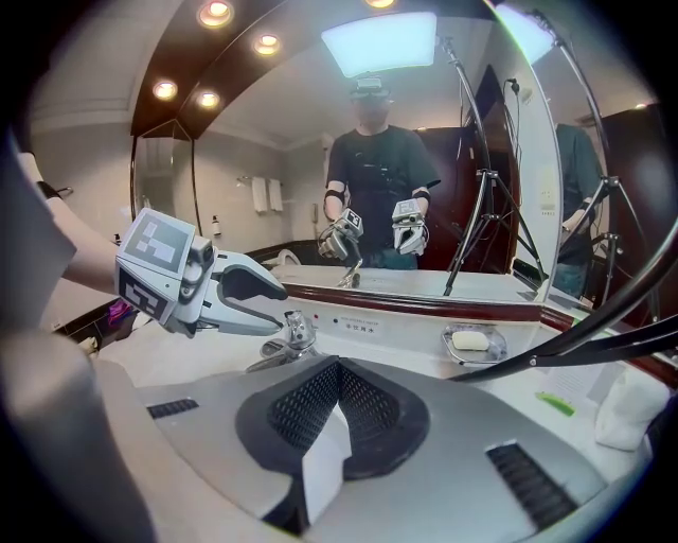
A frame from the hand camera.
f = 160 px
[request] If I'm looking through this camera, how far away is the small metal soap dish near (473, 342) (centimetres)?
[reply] Approximately 19.3 cm.
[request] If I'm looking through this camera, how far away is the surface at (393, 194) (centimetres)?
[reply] Approximately 72.7 cm.
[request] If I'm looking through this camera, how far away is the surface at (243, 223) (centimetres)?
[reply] Approximately 143.7 cm.
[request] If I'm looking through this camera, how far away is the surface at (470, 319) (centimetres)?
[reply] Approximately 23.0 cm.
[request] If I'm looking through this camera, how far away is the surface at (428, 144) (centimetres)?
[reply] Approximately 102.6 cm.
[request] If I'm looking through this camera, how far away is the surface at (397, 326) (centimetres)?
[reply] Approximately 29.6 cm.
